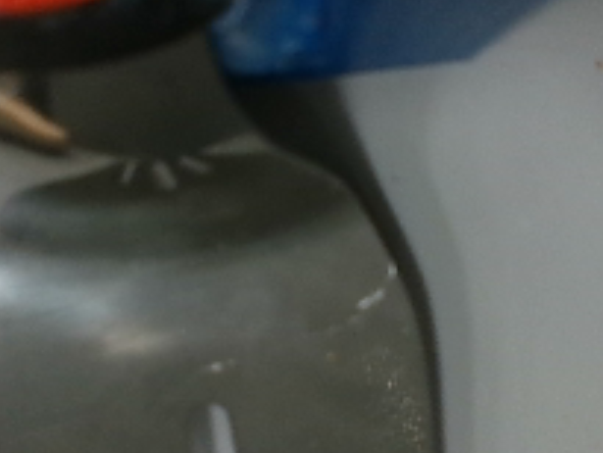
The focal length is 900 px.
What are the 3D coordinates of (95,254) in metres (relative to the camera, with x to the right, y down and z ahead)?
(-0.018, 0.002, 0.077)

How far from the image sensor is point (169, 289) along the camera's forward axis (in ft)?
0.26

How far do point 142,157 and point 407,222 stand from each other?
0.083ft

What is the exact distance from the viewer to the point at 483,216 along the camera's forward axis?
0.272 ft

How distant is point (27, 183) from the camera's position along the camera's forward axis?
0.241 feet

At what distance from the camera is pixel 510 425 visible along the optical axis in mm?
91

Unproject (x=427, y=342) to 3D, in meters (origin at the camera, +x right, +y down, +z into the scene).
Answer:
(0.012, 0.011, 0.085)

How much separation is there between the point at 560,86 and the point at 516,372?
2.8 cm

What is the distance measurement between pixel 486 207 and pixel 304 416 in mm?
26

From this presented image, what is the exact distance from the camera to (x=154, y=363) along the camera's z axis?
81 mm

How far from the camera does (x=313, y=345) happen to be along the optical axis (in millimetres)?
81

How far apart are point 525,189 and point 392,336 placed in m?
0.02

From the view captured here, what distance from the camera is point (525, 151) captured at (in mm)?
81

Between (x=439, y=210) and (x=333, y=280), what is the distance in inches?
0.49

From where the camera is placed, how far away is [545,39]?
7.8 centimetres

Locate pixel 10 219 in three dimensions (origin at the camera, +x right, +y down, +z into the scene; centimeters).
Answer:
(-2.4, -0.1, 7.5)

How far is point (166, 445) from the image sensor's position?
84 mm

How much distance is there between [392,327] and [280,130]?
20mm
